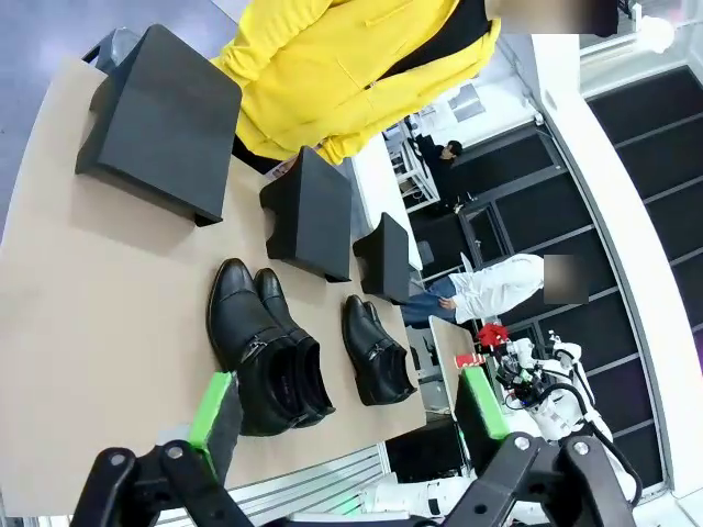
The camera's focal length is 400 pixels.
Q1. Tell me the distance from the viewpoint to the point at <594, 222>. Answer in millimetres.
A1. 3566

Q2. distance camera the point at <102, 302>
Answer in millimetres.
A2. 402

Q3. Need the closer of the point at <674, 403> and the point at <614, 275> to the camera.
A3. point at <674, 403>

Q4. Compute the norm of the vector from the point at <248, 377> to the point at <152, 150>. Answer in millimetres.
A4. 321

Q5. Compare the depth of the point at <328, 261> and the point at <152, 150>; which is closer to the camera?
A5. point at <152, 150>

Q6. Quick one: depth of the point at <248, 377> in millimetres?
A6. 500

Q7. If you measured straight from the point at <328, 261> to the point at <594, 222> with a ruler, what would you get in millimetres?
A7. 3784

